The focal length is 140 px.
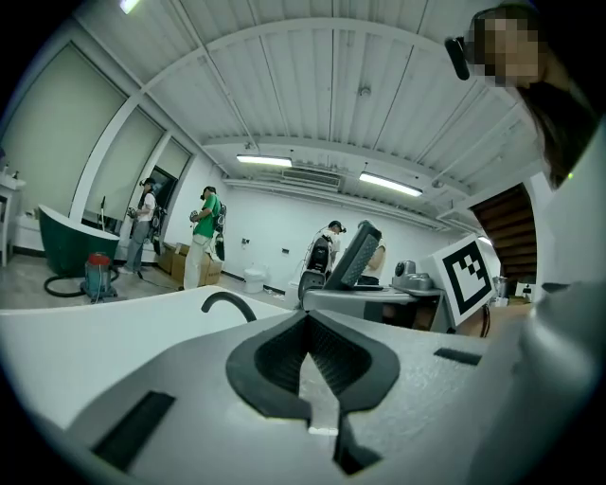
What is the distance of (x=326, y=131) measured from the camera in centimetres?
193.9

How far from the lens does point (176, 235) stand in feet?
8.544

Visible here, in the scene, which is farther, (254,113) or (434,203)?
(434,203)

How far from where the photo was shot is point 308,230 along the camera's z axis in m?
3.620

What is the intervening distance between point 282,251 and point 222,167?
2.811 meters

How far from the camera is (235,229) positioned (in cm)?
381.4

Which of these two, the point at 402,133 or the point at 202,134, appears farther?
the point at 202,134

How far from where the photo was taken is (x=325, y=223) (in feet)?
11.847

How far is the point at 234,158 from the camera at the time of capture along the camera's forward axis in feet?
10.333

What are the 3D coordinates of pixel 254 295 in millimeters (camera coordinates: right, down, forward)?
(-1050, 1158, 2838)

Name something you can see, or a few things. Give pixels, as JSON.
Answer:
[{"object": "dark green tub", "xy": [66, 247]}]

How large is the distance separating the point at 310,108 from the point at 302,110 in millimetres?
121

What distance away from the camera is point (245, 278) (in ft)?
9.216

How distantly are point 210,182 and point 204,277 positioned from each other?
2.542 metres

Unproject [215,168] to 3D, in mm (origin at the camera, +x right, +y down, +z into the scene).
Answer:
(-2426, -1994, 3324)

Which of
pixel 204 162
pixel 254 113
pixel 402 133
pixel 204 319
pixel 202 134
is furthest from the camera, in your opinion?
pixel 204 162

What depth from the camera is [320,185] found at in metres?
3.145

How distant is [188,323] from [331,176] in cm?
324.5
